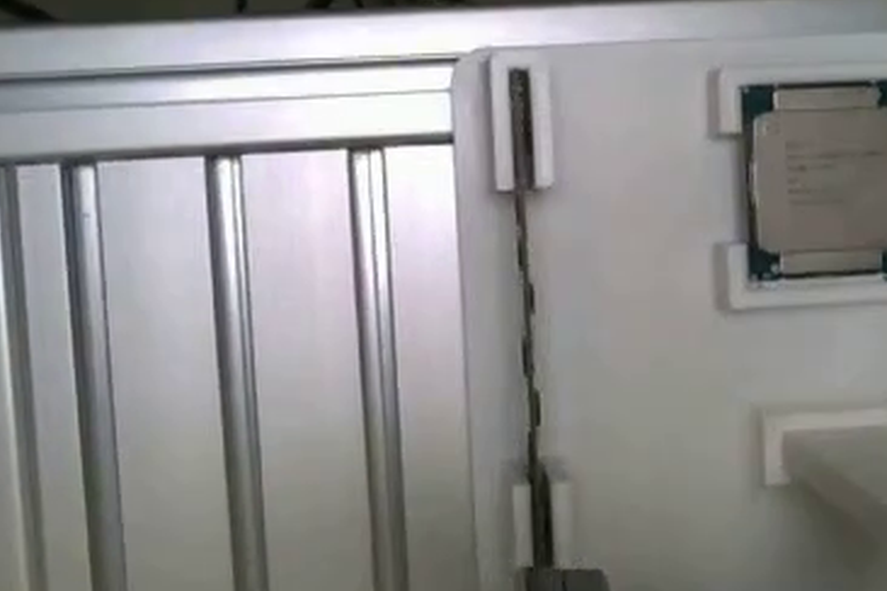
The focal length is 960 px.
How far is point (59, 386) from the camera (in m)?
0.263
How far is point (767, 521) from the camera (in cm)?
26.5
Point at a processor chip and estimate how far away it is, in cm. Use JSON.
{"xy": [825, 141], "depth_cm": 25.0}
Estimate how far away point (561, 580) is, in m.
0.145
